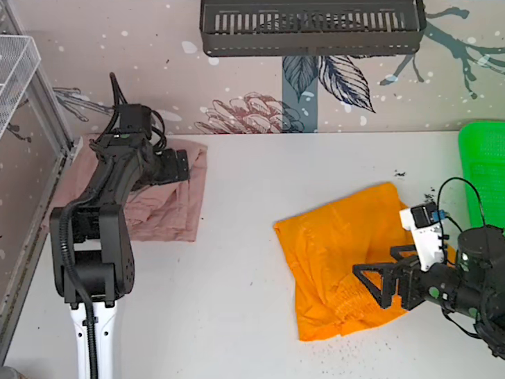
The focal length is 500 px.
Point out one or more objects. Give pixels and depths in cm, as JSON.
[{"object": "black hanging wire basket", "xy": [253, 22], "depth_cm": 107.6}]
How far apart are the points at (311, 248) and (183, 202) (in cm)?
30.0
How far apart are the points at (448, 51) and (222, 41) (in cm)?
50.5
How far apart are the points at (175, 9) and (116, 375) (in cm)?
69.1
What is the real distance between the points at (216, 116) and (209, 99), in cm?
4.8
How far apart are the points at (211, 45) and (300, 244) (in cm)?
41.2
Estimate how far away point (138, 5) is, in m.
1.01
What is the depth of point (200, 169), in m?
1.15
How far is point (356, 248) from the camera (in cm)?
97.4
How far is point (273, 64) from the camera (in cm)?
111.6
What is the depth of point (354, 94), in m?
1.20
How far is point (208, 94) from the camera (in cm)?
117.5
